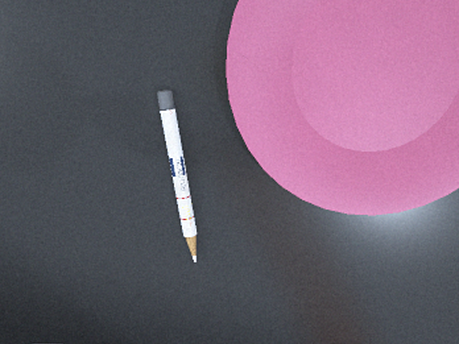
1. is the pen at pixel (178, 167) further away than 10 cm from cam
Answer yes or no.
Yes
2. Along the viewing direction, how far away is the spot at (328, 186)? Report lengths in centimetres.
25.8 cm.
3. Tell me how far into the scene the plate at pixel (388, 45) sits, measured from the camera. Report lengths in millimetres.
Maybe 244 mm.
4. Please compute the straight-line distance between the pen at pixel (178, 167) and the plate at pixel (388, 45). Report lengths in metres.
Close to 0.156 m.
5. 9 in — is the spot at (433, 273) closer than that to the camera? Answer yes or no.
No
